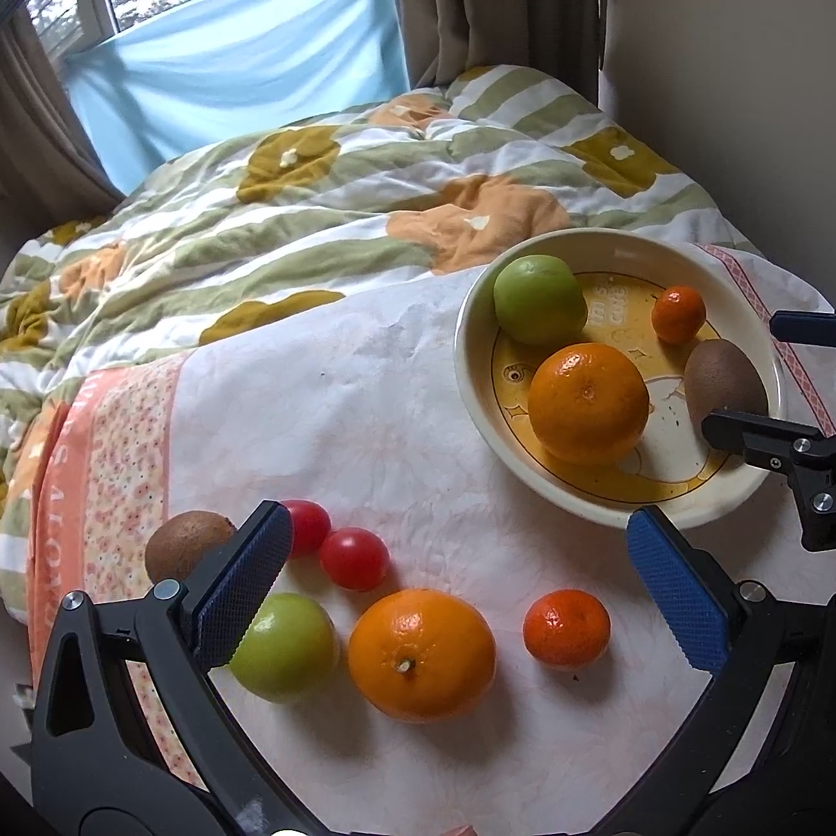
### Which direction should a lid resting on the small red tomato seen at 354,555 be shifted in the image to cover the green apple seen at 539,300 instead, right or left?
right

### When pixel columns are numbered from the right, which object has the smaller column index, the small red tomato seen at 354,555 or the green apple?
the green apple

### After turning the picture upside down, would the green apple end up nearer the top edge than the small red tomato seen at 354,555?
no

